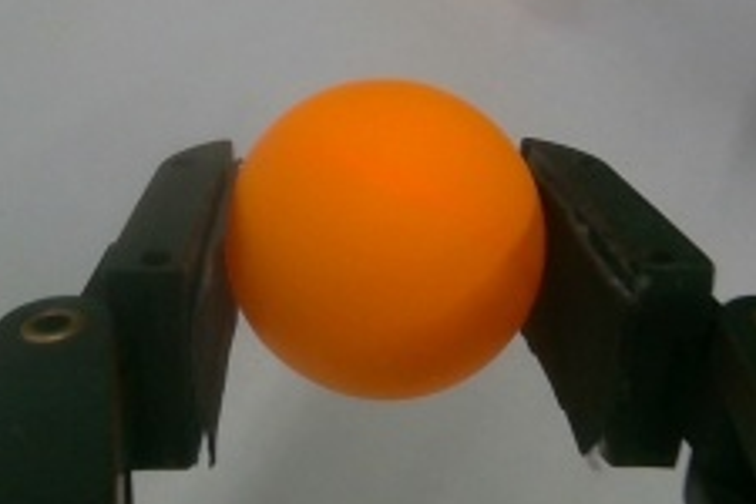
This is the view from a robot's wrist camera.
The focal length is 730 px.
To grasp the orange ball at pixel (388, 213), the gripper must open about 3.4 cm.
